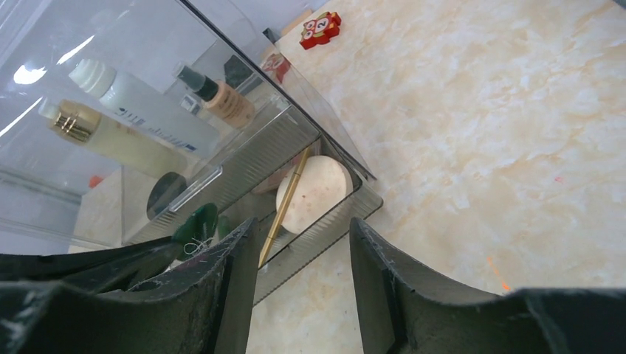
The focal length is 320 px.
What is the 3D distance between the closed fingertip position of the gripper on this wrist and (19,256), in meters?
0.158

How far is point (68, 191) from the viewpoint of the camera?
923mm

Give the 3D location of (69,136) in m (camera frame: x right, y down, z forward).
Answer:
(-0.250, -0.044, 0.323)

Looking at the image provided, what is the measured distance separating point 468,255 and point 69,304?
0.314 metres

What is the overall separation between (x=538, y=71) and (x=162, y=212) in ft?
1.330

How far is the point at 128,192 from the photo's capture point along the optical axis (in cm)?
37.8

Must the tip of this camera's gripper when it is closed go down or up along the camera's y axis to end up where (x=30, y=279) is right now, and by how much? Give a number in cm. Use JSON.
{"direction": "down", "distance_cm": 3.3}

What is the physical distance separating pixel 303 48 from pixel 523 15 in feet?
1.115

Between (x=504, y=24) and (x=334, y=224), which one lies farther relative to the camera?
(x=504, y=24)

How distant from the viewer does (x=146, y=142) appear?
1.237ft

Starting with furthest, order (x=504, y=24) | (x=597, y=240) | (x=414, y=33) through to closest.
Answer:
(x=414, y=33) > (x=504, y=24) > (x=597, y=240)

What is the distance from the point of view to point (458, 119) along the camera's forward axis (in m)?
0.351

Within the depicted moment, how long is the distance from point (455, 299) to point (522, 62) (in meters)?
0.367

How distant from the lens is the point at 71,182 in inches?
35.09

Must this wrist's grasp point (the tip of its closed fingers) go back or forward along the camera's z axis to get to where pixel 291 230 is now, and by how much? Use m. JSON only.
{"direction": "forward", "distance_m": 0.180}

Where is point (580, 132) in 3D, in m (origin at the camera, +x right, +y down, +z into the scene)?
(0.237, -0.041, 0.279)

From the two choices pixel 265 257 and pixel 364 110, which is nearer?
pixel 265 257

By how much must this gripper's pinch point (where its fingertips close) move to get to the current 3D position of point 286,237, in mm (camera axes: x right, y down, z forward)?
(-24, 42, 193)

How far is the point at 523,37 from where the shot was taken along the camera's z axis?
1.130 feet

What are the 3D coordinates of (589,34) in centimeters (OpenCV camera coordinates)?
(26.9, -14.1, 30.8)

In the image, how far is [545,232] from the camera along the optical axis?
26.6 centimetres

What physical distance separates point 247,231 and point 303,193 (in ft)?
0.722

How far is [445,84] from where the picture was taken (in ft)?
1.240

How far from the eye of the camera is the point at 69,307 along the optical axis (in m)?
0.036

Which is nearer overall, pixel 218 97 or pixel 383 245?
pixel 383 245

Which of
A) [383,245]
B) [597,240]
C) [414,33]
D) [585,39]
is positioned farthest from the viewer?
[414,33]

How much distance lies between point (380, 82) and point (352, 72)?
58 millimetres
